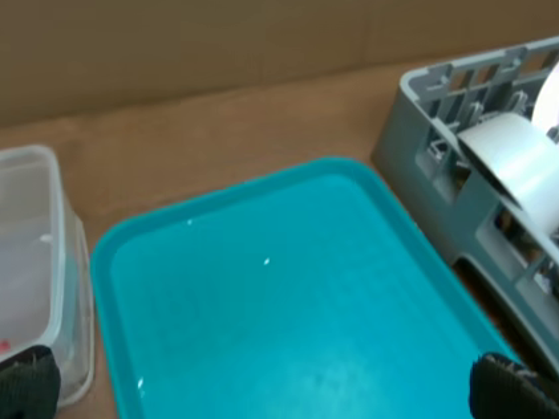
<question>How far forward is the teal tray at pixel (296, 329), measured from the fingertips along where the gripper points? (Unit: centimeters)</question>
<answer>Measured along the approach axis, the fingertips are short of the teal tray by 22.3 cm.</answer>
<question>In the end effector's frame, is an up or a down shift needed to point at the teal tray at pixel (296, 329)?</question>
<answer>For pointing at the teal tray at pixel (296, 329), the required vertical shift in the end effector's frame is down.</answer>
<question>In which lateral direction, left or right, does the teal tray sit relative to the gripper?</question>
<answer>To center on the teal tray, the arm must translate right.</answer>
